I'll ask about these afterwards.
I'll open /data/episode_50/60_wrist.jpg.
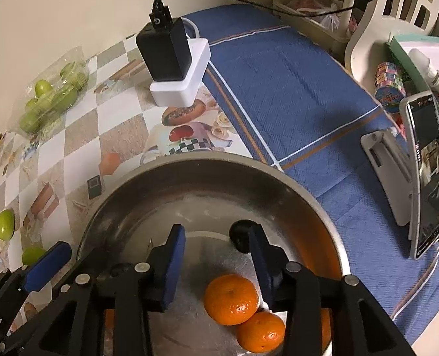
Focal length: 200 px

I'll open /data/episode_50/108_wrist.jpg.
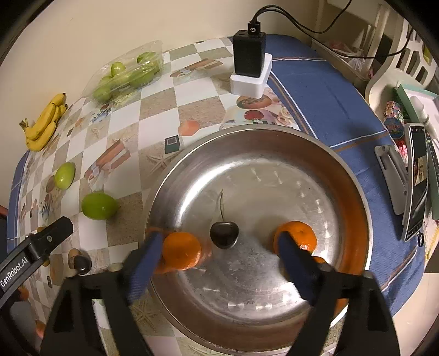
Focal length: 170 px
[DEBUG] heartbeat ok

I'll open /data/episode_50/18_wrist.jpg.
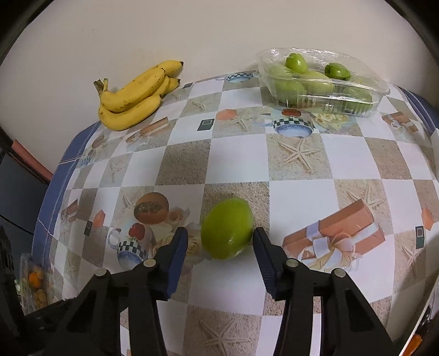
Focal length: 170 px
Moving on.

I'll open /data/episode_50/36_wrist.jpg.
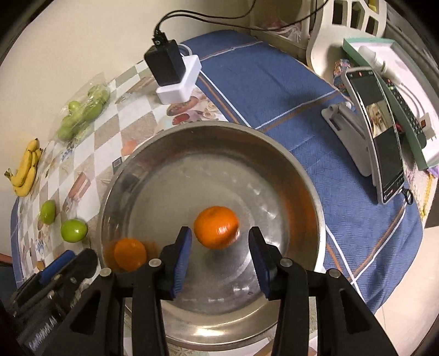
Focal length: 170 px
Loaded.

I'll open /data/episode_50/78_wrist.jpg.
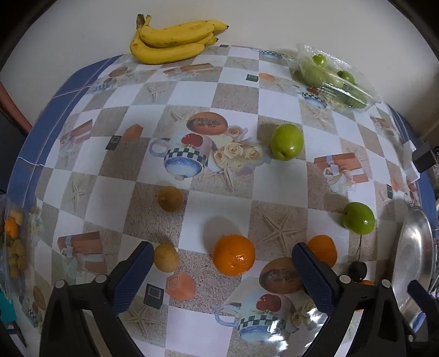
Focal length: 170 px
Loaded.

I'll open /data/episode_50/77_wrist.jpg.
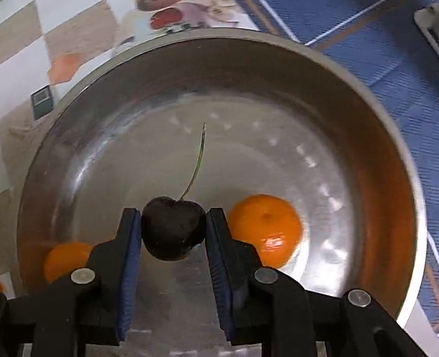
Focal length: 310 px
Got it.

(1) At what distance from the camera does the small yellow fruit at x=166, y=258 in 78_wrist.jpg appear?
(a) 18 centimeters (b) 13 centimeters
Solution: b
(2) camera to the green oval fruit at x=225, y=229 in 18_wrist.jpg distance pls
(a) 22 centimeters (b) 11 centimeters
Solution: b
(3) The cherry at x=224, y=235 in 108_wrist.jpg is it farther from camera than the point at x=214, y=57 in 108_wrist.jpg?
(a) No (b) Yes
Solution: a
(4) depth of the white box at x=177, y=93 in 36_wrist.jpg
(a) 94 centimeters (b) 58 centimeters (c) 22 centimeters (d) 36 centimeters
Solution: c
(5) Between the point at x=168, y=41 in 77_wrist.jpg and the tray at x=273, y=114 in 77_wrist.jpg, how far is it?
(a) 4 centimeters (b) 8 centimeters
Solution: b
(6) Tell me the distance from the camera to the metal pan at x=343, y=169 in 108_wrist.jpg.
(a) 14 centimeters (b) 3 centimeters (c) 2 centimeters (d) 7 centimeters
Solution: a
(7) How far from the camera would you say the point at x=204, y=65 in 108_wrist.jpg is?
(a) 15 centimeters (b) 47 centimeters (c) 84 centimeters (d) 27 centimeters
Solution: d
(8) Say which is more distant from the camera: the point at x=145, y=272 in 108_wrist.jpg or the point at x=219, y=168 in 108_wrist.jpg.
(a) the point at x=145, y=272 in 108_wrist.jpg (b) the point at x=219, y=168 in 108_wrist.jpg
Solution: b
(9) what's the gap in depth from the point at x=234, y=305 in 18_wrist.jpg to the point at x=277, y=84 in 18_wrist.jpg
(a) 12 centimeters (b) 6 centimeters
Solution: b
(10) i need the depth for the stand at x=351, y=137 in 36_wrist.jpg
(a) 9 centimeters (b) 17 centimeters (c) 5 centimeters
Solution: b
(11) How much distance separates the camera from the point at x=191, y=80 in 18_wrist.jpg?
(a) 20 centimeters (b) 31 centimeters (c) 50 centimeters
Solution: b
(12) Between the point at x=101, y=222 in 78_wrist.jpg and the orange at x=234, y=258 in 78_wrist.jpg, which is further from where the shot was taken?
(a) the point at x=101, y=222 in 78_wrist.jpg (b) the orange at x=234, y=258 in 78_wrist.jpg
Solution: a
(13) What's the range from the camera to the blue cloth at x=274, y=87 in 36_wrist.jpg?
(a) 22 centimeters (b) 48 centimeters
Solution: a
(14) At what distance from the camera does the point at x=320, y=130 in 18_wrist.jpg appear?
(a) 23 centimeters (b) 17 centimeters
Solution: b
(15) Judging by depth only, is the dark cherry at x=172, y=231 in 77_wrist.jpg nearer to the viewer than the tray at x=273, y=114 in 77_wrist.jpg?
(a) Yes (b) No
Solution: a
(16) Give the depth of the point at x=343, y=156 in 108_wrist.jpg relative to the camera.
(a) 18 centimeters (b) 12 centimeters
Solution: a
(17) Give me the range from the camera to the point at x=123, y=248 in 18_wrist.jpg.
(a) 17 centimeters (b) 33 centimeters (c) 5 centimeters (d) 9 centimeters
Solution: a
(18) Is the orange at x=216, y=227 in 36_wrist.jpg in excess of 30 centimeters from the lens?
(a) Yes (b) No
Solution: b
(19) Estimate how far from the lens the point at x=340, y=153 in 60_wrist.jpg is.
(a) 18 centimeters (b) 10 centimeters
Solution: a
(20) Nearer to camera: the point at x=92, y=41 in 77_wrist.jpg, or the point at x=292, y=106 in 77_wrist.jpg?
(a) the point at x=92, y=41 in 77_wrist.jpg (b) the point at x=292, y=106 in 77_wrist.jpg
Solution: b
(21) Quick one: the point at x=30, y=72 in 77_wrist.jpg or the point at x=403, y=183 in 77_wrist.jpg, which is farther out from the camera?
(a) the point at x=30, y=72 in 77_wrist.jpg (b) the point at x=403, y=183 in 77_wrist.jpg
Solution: a
